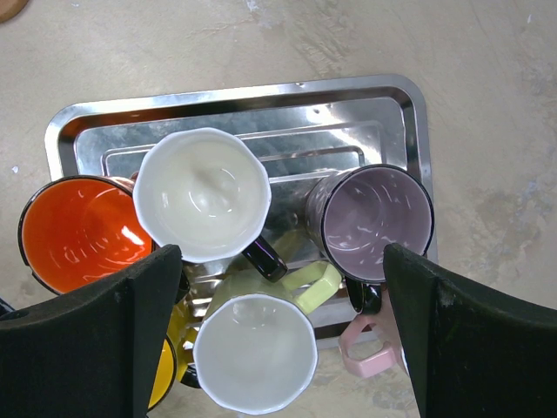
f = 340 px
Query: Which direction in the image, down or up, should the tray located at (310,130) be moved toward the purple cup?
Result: Down.
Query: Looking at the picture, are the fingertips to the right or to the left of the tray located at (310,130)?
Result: Left.
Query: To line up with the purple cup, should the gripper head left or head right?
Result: Right.
